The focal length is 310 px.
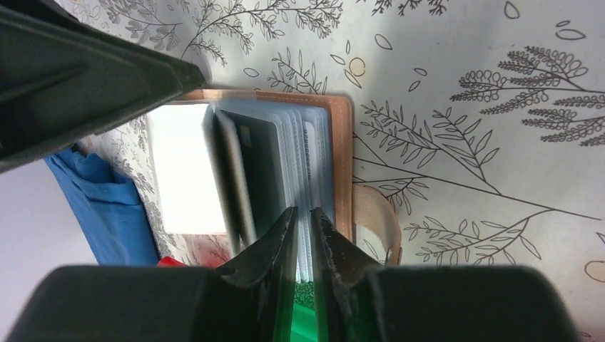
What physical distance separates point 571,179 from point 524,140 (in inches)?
0.68

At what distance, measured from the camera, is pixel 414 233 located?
5.36 inches

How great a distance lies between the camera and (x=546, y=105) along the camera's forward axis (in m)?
0.090

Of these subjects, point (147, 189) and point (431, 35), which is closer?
point (431, 35)

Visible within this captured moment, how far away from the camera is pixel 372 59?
11.8 cm

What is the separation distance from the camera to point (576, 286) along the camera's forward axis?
0.336ft

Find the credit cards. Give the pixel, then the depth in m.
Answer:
[300,142], 0.146 m

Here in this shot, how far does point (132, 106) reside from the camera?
0.425 ft

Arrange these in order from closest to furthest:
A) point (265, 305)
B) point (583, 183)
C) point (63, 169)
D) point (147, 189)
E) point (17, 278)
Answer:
point (265, 305), point (583, 183), point (147, 189), point (63, 169), point (17, 278)

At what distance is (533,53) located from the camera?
0.087 metres

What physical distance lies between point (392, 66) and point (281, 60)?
0.056m

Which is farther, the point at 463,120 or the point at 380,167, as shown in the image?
the point at 380,167

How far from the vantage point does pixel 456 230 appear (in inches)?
4.85

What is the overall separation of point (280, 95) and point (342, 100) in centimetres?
3.7

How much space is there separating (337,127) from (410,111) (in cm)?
3.5

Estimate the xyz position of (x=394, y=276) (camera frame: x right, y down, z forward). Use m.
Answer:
(0.010, 0.011, 0.034)

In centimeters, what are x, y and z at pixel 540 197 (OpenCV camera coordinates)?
(7.7, 0.8, 10.0)

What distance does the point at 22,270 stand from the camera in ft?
1.913
